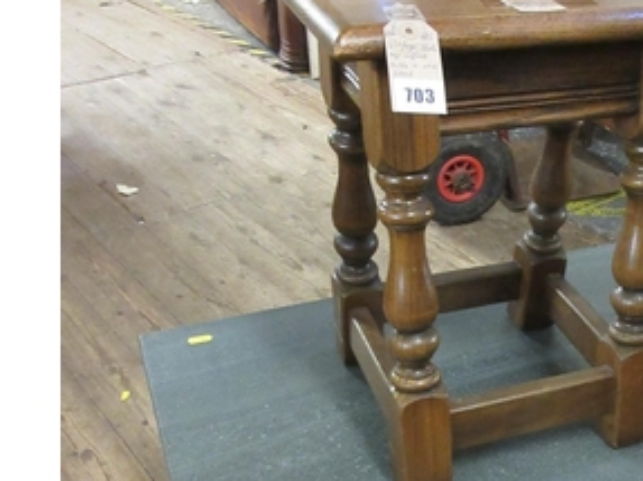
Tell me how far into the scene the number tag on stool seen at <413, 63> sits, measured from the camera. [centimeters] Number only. 103
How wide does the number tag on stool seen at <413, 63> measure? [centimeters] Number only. 4
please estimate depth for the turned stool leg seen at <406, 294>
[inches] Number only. 45
